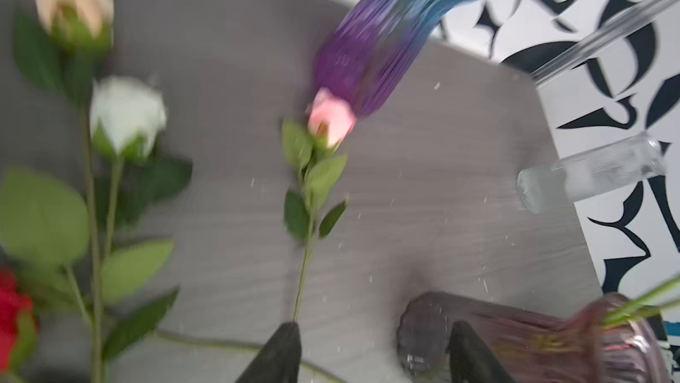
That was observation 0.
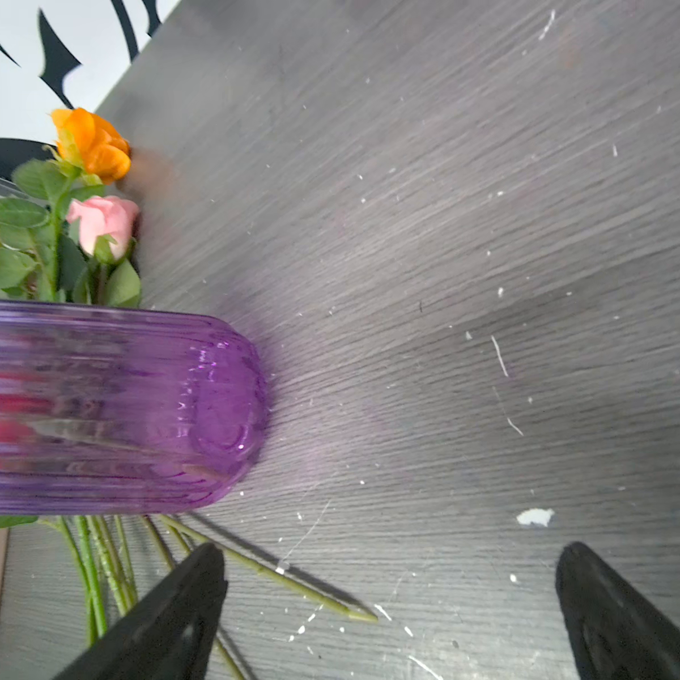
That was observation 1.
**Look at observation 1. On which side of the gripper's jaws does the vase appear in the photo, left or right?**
Left.

